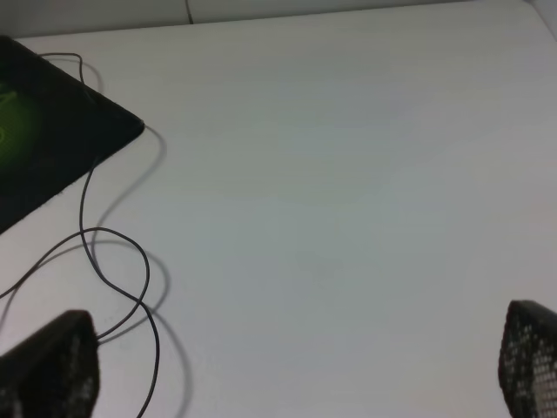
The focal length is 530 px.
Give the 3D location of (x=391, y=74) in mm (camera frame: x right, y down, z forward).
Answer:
(124, -151, 595)

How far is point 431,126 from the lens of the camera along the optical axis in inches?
21.19

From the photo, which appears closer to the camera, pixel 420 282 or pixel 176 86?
pixel 420 282

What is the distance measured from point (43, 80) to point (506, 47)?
0.527m

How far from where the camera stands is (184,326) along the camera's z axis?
404mm

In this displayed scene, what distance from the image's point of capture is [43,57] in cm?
63.7

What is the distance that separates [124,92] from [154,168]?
0.422 ft

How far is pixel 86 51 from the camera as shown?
642mm

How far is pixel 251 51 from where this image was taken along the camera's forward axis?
24.91 inches

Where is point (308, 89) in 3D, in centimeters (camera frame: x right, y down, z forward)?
(3.1, -13.2, 58.4)

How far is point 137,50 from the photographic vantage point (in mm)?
641

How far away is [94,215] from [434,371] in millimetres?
313

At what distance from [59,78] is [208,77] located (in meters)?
0.164

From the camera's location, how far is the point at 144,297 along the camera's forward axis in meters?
0.422

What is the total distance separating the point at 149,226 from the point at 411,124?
27.9 centimetres

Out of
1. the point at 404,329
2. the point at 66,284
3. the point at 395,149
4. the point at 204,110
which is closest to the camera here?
the point at 404,329

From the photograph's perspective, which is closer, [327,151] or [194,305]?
[194,305]

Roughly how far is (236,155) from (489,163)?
0.241 meters

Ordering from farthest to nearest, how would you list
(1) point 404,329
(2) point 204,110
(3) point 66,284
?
(2) point 204,110
(3) point 66,284
(1) point 404,329

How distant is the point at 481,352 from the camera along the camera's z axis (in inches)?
15.07

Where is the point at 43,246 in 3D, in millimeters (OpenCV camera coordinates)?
(-203, 31, 459)

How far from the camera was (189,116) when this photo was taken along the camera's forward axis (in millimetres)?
562

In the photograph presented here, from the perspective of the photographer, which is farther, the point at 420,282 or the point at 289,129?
the point at 289,129
